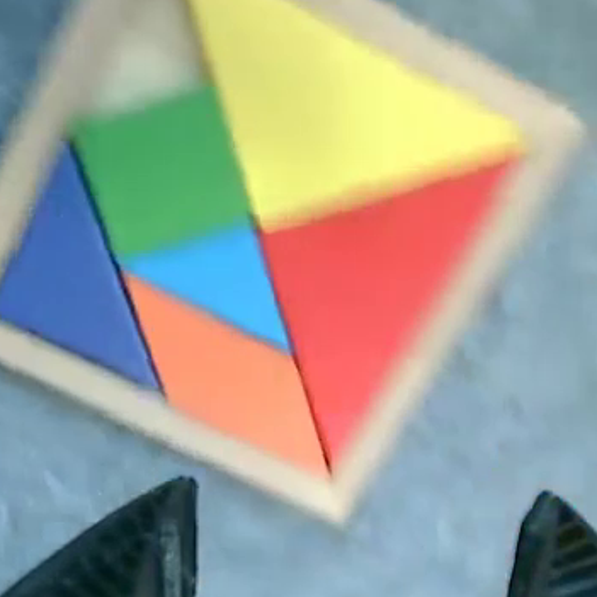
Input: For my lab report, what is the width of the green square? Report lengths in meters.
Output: 0.035 metres
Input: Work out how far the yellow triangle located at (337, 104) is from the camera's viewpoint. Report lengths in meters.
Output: 0.181 metres
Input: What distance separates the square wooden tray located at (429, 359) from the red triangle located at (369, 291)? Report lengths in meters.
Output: 0.024 metres
